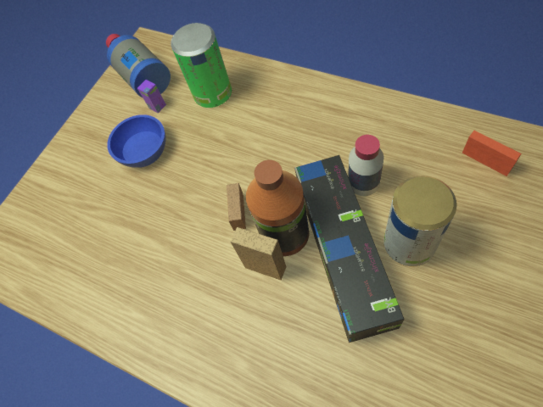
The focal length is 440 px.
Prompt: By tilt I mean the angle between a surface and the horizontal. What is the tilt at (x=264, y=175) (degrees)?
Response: Roughly 0 deg

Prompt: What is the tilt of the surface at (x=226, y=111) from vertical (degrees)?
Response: Roughly 90 deg

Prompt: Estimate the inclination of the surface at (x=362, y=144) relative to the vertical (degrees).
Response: Roughly 90 deg

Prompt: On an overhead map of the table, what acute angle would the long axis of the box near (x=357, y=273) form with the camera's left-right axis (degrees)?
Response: Roughly 76 deg

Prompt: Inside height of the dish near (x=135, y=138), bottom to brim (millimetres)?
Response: Roughly 26 mm

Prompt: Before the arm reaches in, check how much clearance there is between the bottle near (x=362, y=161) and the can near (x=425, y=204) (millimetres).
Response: Roughly 53 mm

